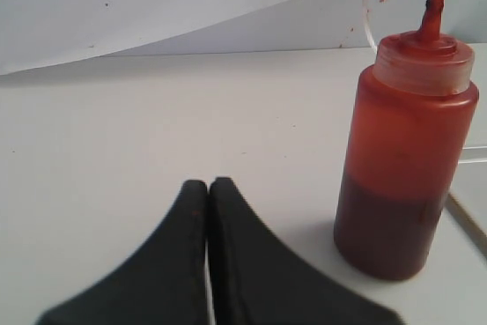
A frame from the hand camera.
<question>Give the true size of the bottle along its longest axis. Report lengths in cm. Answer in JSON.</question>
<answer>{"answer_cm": 17.2}</answer>
